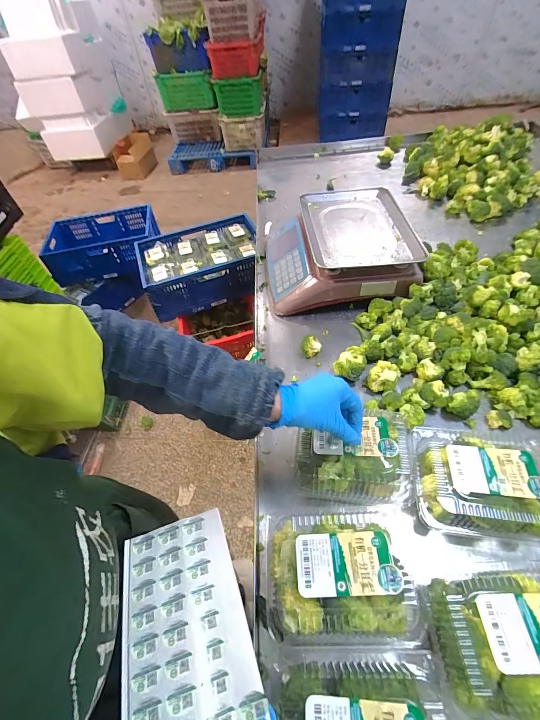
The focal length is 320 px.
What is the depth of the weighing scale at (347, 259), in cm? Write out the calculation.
Opposite edges: (266, 252), (428, 252)
Real size: about 41.1 cm
Size in pixels = 428 - 266 = 162 px
Depth = focal length * real size / size in pixels = 320 * 41.1 / 162 = 81.2 cm
